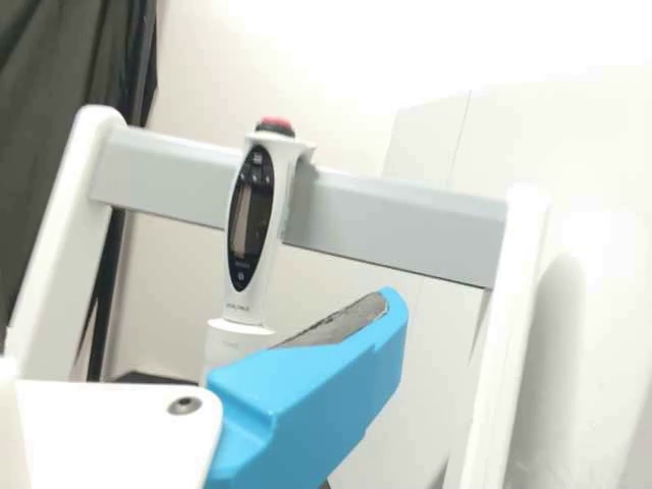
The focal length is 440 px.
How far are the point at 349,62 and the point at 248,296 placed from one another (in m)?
0.883

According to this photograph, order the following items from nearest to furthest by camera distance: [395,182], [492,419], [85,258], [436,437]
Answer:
[492,419]
[395,182]
[85,258]
[436,437]

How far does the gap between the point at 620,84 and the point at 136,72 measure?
3.529ft

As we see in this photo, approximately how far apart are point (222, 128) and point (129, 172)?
2.768ft

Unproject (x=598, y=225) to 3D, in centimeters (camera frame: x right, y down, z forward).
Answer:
(14.9, -1.0, 25.0)

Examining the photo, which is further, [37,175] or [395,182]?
[37,175]

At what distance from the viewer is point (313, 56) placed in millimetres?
1021

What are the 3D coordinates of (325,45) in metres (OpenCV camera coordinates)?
(-0.011, -0.451, 1.012)

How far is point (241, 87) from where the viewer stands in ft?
3.481

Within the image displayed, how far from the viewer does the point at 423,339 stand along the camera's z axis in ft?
1.252

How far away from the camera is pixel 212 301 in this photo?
1.082 metres

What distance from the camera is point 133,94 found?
3.514 ft

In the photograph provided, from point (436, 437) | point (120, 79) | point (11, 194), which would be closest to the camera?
point (436, 437)

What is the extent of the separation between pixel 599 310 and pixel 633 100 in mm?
115

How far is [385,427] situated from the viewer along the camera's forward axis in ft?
1.354

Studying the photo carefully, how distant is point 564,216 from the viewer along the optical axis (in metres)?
0.272

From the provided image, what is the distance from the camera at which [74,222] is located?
277 millimetres

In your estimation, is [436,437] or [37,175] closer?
[436,437]

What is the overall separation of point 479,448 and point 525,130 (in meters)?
0.212

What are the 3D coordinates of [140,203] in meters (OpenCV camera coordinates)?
(-0.119, -0.026, 0.279)

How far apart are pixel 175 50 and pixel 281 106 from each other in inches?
11.84

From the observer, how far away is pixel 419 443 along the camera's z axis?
14.18 inches

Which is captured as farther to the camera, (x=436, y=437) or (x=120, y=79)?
(x=120, y=79)
